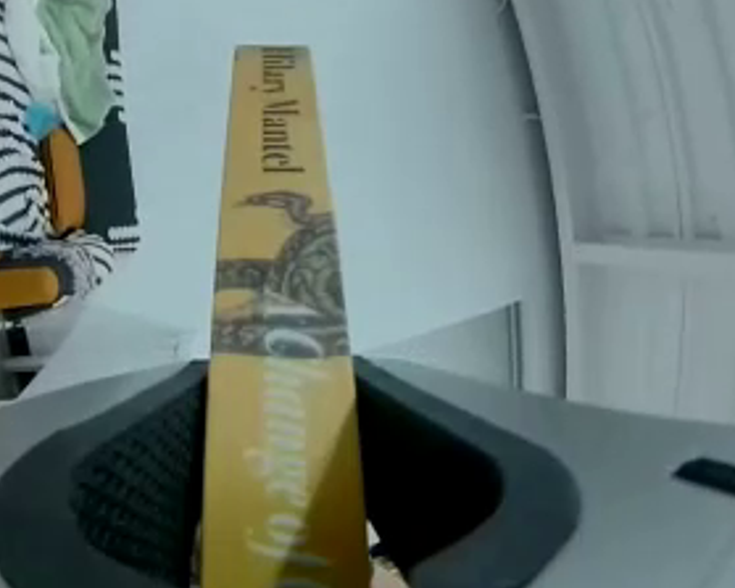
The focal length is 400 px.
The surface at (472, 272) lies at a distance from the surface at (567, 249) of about 0.53 m.
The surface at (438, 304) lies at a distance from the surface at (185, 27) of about 1.70 m.
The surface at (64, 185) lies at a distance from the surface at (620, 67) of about 2.40 m.
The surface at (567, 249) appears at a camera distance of 2.03 m.
